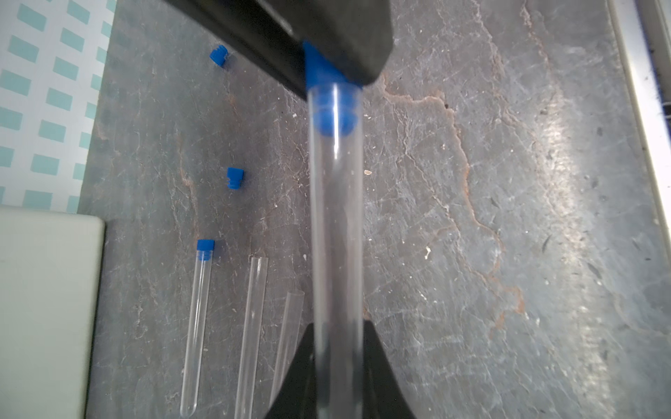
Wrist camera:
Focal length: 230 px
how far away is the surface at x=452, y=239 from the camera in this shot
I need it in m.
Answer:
0.160 meters.
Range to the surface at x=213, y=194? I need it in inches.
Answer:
10.5 inches.
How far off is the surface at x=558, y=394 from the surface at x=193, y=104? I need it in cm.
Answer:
42.4 centimeters.
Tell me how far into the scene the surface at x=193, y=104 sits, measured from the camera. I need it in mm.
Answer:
310 millimeters.
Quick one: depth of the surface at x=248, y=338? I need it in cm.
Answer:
21.6 centimeters.
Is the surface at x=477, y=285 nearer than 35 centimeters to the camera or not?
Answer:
Yep.
